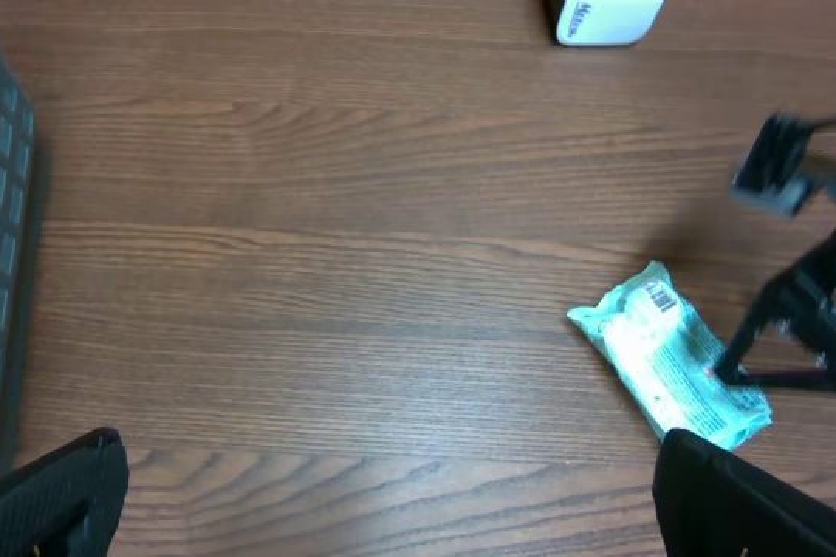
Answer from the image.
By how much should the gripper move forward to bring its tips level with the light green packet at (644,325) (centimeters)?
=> approximately 21.5 cm
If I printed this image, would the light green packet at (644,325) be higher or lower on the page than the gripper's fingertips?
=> higher
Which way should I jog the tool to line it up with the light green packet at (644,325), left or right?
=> right
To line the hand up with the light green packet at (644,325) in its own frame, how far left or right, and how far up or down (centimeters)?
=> right by 17.5 cm; down by 10.2 cm
